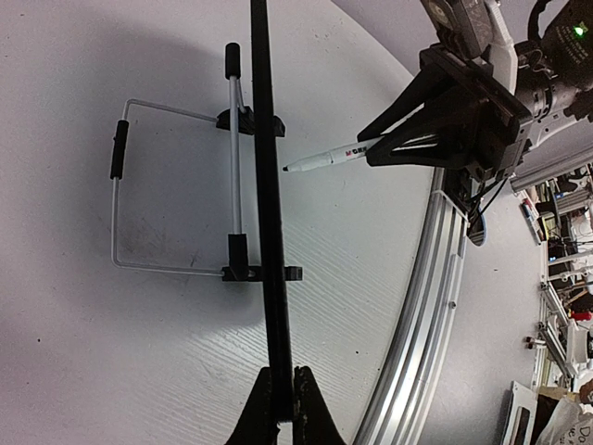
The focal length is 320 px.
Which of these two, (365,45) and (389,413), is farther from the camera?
(365,45)

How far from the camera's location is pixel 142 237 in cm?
25.0

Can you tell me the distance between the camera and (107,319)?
0.708 ft

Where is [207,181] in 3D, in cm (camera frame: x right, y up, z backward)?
(-7.8, 3.4, -29.6)

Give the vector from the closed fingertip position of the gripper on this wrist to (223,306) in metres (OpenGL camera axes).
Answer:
(-0.058, -0.028, -0.175)

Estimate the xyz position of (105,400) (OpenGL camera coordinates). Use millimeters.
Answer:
(-146, -146, -194)

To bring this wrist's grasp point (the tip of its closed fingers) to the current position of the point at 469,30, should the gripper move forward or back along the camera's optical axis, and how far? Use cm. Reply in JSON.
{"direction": "forward", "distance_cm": 3.5}

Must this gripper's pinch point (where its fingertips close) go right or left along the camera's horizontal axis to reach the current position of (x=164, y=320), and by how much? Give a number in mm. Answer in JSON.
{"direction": "left", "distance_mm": 103}

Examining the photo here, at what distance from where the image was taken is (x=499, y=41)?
136 mm

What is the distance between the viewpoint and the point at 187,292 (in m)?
0.256

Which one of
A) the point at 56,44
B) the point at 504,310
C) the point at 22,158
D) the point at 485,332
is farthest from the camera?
the point at 504,310

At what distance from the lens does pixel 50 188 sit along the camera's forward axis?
218 mm

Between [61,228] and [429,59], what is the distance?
1.047 feet

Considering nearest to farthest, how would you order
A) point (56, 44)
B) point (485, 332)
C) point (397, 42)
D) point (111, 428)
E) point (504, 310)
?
point (111, 428), point (56, 44), point (485, 332), point (504, 310), point (397, 42)

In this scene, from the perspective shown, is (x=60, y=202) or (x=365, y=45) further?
(x=365, y=45)

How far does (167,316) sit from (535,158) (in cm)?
84.3

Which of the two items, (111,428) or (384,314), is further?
(384,314)

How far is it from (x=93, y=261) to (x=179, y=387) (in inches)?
4.95

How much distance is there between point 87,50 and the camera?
0.867ft

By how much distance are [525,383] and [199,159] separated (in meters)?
0.783

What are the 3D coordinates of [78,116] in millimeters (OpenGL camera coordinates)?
(-201, 96, -245)

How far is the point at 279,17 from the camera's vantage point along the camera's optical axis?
16.93 inches

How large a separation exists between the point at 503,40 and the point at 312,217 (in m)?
0.255

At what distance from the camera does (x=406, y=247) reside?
411 mm

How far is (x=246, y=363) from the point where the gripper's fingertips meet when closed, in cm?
19.0

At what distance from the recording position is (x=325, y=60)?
447 mm

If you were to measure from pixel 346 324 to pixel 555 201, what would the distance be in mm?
1619
